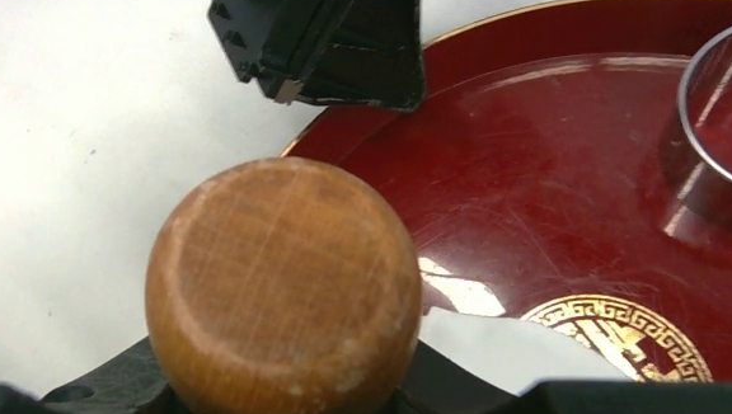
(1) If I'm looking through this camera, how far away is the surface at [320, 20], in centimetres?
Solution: Roughly 17.8 centimetres.
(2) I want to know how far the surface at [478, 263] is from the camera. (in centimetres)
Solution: Roughly 23.2 centimetres.
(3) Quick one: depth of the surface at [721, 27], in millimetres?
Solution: Roughly 229 millimetres.
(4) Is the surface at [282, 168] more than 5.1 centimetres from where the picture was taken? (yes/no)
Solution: Yes.
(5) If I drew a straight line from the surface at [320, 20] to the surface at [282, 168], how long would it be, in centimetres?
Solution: Roughly 11.0 centimetres.
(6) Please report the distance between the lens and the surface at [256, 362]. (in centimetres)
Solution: Roughly 6.7 centimetres.
